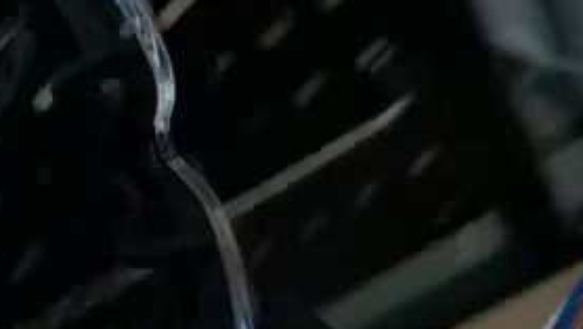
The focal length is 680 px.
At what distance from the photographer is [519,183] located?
1.214 ft

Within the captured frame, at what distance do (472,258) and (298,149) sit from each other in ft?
0.398

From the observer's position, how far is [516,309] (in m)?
0.366

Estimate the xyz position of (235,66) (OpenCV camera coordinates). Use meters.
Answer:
(-0.026, -0.044, 0.307)

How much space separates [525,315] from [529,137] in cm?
9.0

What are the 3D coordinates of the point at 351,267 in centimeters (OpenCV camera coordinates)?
(3.0, 5.5, 36.9)

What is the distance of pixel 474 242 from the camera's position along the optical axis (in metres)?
0.381

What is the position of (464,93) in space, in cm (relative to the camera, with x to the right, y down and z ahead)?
(7.9, -3.3, 33.8)

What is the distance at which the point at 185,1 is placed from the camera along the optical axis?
290mm

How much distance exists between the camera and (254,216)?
0.341m

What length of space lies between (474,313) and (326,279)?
0.080m

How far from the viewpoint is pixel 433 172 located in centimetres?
35.5

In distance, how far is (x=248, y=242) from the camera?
345mm

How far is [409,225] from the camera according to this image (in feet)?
1.201

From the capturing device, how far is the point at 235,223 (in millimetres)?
339

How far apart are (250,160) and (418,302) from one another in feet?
0.420

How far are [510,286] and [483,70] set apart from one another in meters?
0.117

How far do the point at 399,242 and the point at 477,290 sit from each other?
0.049 metres
